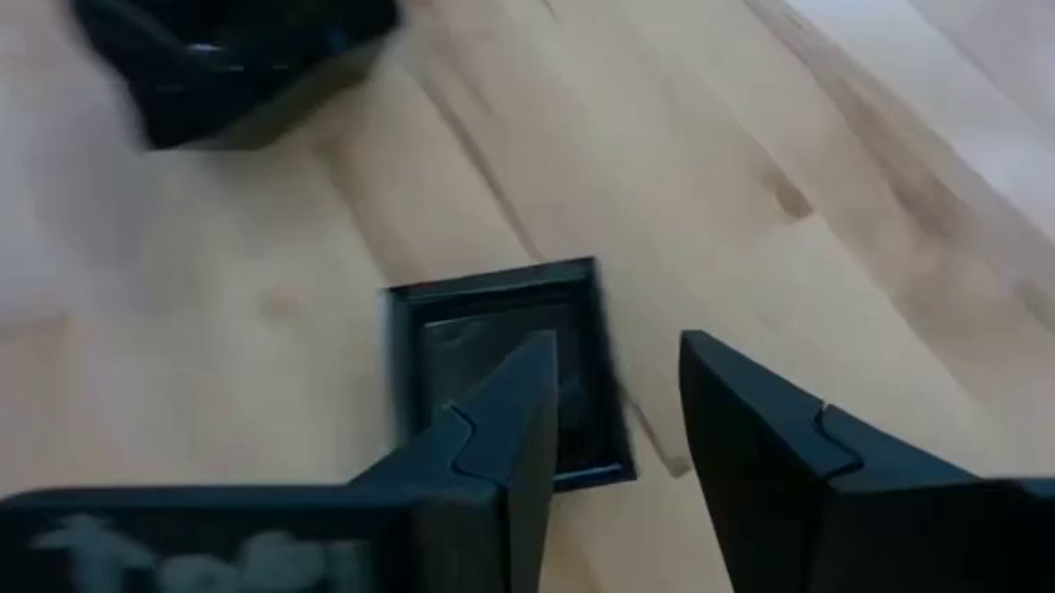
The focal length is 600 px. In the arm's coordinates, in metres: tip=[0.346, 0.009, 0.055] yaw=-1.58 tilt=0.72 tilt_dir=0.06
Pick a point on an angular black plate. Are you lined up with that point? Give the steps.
Angular black plate: at (462, 319)
Going straight down, the gripper lands at: (625, 406)
Offset right in the image: about -0.048 m
Offset up in the image: about 0.026 m
Image right, in the arm's axes = (cos(yaw), sin(yaw)) = (cos(-1.58), sin(-1.58)) = (-0.009, -1.000)
Image up, in the arm's axes = (-sin(yaw), cos(yaw)) = (1.000, -0.009)
Move = offset right * image right + offset up * image up = -0.048 * (-0.009, -1.000) + 0.026 * (1.000, -0.009) = (0.026, 0.048) m
New position = tip + move = (0.346, 0.009) + (0.026, 0.048) = (0.372, 0.057) m
Distance to move = sqrt(0.026^2 + 0.048^2) = 0.055 m
Lined up (within 0.02 m)? 0.055 >= 0.02, so no
